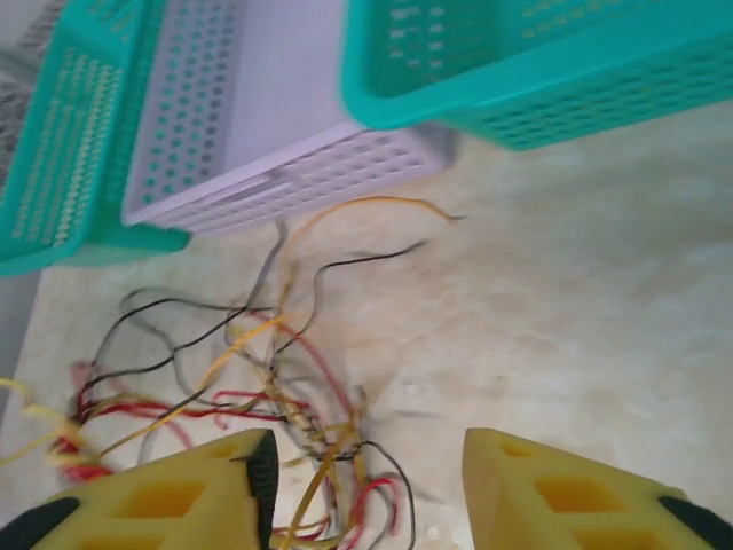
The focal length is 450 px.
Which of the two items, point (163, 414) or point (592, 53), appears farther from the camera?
point (163, 414)

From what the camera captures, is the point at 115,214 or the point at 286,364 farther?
the point at 115,214

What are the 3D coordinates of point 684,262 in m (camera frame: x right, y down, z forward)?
(0.136, -0.007, 0.192)

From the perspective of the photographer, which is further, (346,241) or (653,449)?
(346,241)

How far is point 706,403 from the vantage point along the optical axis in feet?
0.576

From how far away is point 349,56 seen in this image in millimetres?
193

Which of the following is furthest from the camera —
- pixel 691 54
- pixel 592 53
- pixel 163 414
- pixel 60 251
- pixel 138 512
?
pixel 163 414

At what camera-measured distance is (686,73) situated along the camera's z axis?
6.48 inches

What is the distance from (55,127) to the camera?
53.5 centimetres

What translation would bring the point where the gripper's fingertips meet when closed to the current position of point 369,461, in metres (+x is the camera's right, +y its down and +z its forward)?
(0.001, 0.070, 0.167)

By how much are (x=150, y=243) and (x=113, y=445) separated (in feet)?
0.649

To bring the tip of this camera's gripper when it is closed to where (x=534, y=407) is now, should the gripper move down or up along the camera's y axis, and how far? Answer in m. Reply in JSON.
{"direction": "down", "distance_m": 0.025}

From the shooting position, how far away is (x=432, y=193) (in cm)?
28.0

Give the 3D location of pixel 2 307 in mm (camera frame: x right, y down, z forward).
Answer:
(-562, 43, 689)

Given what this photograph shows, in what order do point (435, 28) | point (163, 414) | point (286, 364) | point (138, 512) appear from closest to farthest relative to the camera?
point (138, 512) → point (435, 28) → point (286, 364) → point (163, 414)

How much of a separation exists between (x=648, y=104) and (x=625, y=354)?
4.28 inches

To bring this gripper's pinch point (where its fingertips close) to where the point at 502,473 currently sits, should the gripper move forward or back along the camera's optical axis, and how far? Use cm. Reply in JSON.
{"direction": "back", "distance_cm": 2.1}

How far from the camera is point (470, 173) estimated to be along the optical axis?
10.51 inches

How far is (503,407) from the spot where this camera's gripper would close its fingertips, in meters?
0.148

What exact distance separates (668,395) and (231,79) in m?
0.448

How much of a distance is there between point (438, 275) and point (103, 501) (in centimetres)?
21.7

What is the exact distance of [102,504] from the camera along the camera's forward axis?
63 mm

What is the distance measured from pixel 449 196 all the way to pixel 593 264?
0.093 m

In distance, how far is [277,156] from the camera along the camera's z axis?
0.249 metres

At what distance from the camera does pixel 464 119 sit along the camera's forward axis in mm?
197

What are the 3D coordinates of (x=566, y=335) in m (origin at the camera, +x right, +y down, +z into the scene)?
(0.095, 0.026, 0.213)

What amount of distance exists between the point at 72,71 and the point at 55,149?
0.346 ft
